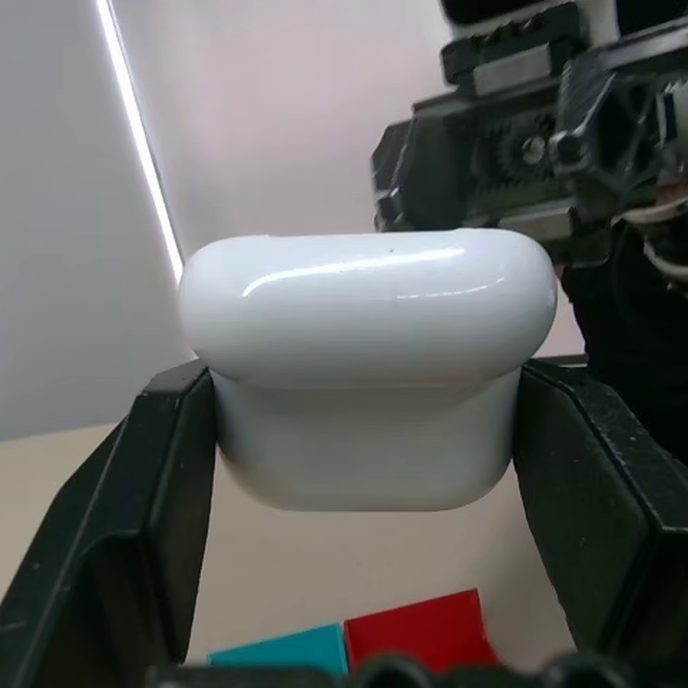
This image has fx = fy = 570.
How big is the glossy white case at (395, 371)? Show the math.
Real size ~ 4.6 cm
Opposite edges: (213, 377), (520, 367)
Size in pixels = sqrt((520 - 213)**2 + (377 - 367)**2) = 307 px
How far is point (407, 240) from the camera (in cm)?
8.0
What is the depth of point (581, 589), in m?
0.069
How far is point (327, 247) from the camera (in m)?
0.080
